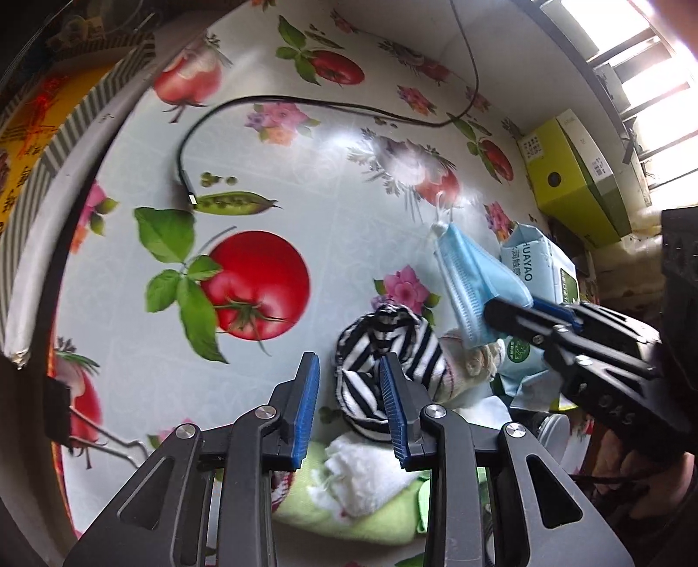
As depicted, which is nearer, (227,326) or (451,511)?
(451,511)

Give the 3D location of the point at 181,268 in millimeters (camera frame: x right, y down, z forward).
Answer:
(-99, -15, 139)

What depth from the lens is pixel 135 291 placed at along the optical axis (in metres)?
0.125

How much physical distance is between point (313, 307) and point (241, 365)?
57 mm

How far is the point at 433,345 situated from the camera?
152mm

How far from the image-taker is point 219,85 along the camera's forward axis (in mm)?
154

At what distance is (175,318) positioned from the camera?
0.437 ft

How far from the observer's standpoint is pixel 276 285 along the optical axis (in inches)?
6.30

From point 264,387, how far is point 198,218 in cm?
11.3

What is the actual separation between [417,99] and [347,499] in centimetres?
37.9

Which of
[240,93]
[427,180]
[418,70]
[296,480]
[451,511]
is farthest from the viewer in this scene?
[418,70]

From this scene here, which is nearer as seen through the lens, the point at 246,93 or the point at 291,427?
the point at 291,427

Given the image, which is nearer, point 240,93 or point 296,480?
point 296,480

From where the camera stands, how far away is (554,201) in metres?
0.296

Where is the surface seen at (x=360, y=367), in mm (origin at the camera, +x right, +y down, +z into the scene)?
(8, 42, 147)

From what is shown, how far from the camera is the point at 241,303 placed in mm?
150

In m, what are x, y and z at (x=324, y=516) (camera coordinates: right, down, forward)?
(-0.011, 0.107, 0.095)

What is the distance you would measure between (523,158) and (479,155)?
156 millimetres

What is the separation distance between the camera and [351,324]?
174 millimetres

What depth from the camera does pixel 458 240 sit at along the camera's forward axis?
0.163 metres

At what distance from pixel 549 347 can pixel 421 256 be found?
12.3 cm

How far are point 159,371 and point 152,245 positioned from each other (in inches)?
3.01

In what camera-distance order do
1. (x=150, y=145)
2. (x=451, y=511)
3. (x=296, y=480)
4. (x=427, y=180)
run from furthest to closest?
(x=427, y=180) → (x=150, y=145) → (x=296, y=480) → (x=451, y=511)
